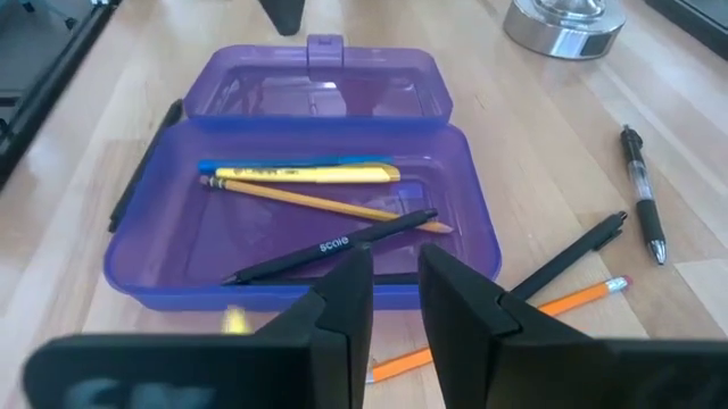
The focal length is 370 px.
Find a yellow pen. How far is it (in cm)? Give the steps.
Position in the image: (375, 174)
Endpoints: (217, 176), (399, 172)
Size in pixels = √((399 − 217)² + (176 − 172)²) = 182 px
Real size ≈ 13.6 cm
Distance from the camera = focal length × real size / size in pixels = 370 × 13.6 / 182 = 27.6 cm
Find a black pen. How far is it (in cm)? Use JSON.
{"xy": [605, 232], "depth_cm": 25.3}
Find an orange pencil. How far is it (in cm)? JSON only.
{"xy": [418, 358], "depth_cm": 19.9}
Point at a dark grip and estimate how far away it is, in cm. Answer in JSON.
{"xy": [648, 217], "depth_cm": 26.2}
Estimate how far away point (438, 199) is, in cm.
27.3
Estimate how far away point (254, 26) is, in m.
0.43
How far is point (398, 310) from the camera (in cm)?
21.8
